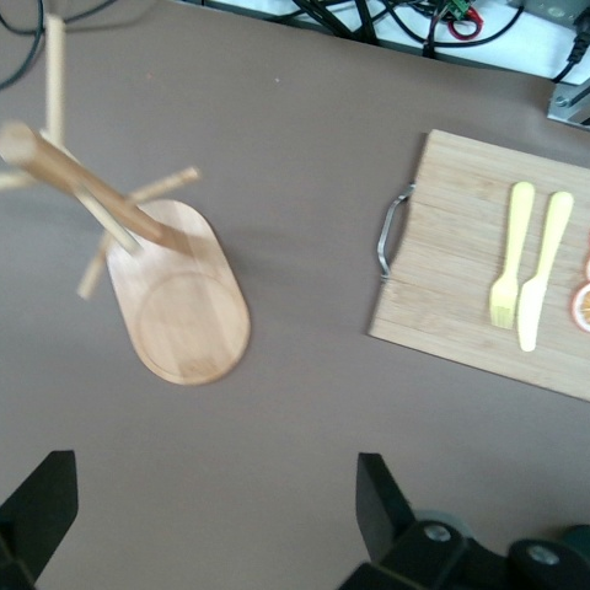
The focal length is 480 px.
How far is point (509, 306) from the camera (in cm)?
50.5
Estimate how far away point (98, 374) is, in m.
0.563
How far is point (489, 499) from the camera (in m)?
0.517
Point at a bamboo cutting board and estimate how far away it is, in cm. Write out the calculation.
Pixel: (432, 310)
Edge pixels: (501, 374), (562, 164)
Size in the image = √((562 − 501)² + (374 − 164)²) = 219 px
True size ≈ 23.7 cm
Distance from the camera = focal length × true size / size in the image = 480 × 23.7 / 219 = 51.9 cm
